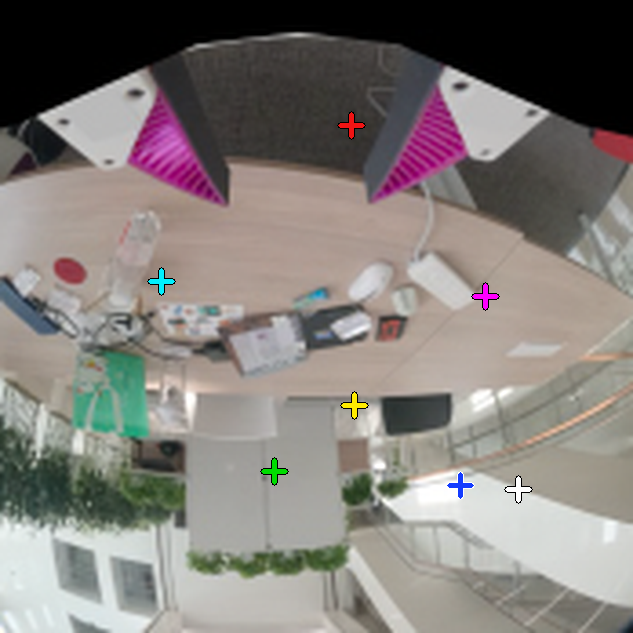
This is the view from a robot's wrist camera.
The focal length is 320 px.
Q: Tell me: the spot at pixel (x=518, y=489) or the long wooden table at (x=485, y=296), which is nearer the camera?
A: The long wooden table at (x=485, y=296).
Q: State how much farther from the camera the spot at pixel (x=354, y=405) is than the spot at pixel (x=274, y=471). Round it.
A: 0.7 m.
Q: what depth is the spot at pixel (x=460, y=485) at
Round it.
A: 3.7 m.
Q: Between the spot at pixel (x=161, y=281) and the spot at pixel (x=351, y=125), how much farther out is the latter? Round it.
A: 0.6 m.
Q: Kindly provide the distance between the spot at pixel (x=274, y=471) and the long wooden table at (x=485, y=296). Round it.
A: 2.7 m.
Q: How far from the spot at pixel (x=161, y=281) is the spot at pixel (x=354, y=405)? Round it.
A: 3.2 m.
